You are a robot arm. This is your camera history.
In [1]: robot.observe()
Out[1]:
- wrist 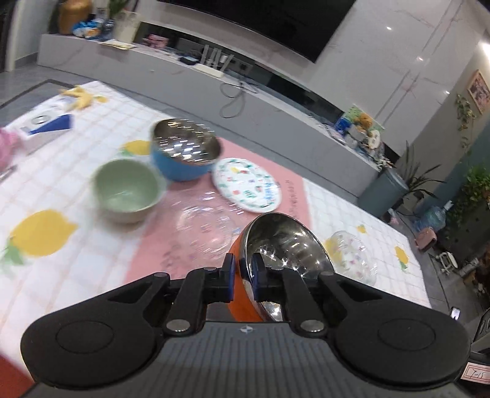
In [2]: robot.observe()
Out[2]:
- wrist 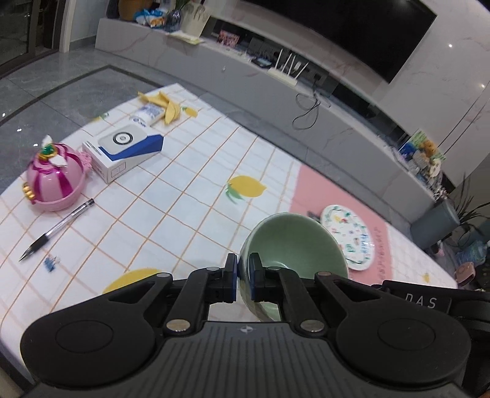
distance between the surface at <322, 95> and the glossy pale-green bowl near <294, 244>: 58 in
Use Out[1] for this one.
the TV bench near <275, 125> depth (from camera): 56 in
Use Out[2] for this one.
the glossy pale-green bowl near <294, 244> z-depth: 8 in
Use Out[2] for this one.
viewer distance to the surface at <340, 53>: 45 in
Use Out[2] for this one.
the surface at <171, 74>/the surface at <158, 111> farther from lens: The surface at <171, 74>
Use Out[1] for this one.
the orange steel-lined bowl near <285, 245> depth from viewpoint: 8 in
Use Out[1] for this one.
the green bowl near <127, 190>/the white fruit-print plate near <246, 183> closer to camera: The green bowl
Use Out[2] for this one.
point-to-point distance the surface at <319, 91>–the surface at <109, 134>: 57 in
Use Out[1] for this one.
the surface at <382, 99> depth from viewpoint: 55 in
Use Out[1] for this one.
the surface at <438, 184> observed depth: 69 in
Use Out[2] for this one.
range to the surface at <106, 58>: 49 in
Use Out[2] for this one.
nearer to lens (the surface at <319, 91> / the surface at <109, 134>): The surface at <109, 134>
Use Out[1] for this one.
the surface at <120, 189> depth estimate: 11 in
